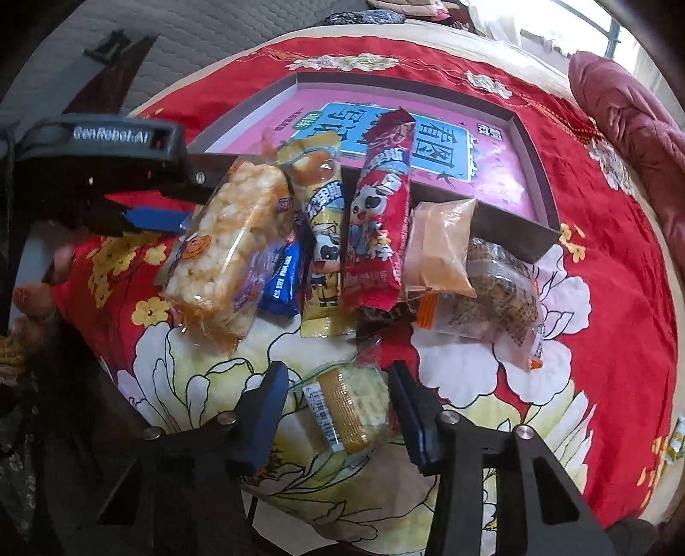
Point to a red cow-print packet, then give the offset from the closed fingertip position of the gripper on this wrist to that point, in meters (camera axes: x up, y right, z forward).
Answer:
(379, 214), offset (0.073, 0.016, -0.022)

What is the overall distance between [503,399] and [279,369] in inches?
4.34

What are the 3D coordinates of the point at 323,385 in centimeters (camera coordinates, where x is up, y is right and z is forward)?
(-3.5, -0.7, 10.3)

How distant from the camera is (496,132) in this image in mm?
225

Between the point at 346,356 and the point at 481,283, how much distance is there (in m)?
0.074

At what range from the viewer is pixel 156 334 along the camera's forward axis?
128mm

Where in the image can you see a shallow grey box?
(505, 223)

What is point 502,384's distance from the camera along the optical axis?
11.3 centimetres

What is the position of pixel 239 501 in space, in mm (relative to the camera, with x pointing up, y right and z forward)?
(-47, -23, 44)

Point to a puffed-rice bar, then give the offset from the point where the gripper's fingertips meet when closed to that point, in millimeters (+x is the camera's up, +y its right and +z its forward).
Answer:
(227, 252), offset (55, -45, -34)

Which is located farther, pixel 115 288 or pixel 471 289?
pixel 115 288

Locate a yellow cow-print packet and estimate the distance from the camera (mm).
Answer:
[323, 240], 126 mm

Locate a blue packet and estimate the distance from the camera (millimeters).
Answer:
[285,278], 133 millimeters

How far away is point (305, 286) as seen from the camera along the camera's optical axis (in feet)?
0.462

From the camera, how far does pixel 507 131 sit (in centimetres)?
22.7

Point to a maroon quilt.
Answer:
[634,107]

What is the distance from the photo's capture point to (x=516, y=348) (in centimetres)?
11.6

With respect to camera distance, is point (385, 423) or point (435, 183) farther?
point (435, 183)

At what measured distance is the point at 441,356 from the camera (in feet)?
0.410

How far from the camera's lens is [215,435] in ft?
0.212

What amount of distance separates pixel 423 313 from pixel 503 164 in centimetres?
20.1

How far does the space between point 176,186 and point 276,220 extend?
0.180 ft
